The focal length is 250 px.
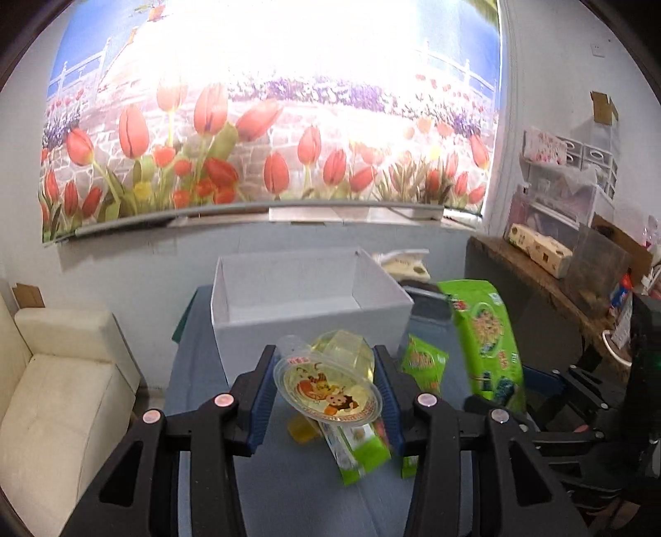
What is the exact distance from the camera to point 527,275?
54.6cm

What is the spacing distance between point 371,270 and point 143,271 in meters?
0.623

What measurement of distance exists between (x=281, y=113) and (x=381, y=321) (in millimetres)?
491

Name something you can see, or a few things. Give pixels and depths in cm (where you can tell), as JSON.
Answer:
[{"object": "grey-blue table", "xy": [289, 492], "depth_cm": 22.0}, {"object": "clear yellow jelly cup", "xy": [328, 382]}, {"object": "cream sofa", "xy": [62, 380]}, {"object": "green snack bag", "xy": [359, 452], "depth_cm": 23.4}, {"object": "open white box", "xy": [305, 305], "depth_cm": 54.4}, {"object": "cluttered wooden shelf", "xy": [538, 274], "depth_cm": 55.4}]

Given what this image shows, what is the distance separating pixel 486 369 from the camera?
0.146m

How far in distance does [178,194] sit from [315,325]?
45.7cm

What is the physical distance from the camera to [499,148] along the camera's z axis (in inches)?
25.38

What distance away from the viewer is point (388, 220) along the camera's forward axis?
726 mm

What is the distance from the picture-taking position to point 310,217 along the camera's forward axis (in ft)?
2.185

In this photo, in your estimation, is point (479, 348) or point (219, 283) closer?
point (479, 348)

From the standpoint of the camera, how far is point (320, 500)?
0.214m

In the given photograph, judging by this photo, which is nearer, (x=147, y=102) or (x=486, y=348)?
(x=486, y=348)

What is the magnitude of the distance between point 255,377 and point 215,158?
1.839 ft

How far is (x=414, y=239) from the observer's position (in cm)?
74.5

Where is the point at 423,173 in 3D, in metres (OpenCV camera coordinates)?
(0.288, -0.332, 0.666)

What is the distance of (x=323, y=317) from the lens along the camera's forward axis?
1.076 ft

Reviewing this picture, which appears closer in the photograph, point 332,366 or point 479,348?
point 332,366

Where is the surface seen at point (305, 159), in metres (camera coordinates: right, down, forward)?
(-0.049, -0.300, 0.554)
